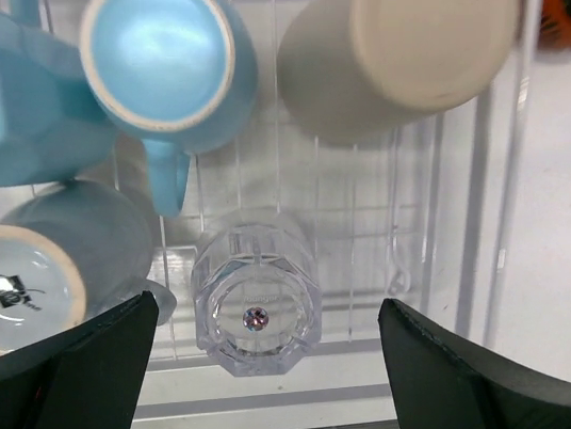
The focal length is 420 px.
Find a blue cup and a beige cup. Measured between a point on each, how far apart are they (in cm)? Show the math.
Blue cup: pixel (170, 63), depth ≈ 15.5 cm
Beige cup: pixel (369, 65), depth ≈ 14.2 cm
Difference in the image plane ≈ 7.2 cm
Depth difference = 15.5 - 14.2 = 1.3 cm
Distance = sqrt(difference in the image plane^2 + depth difference^2) = sqrt(7.2^2 + 1.3^2) = 7.3 cm
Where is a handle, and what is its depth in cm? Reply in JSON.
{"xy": [168, 162], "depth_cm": 18.6}
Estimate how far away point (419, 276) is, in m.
0.35
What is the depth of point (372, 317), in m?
0.36
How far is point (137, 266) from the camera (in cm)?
25.4
